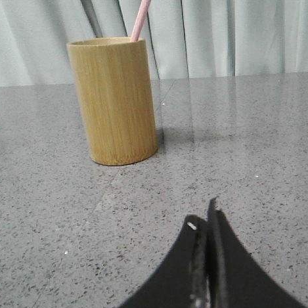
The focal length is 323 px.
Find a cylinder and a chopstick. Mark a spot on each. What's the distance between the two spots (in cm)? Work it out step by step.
Cylinder: pixel (114, 100), depth: about 33.4 cm
Chopstick: pixel (140, 19), depth: about 32.5 cm
Gap across the image: about 8.4 cm
Depth gap = 33.4 - 32.5 = 0.9 cm
Total distance = sqrt(gap across the image^2 + depth gap^2) = sqrt(8.4^2 + 0.9^2) = 8.4 cm
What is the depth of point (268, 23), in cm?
70.4
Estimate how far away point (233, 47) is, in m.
0.734
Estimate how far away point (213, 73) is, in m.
0.761
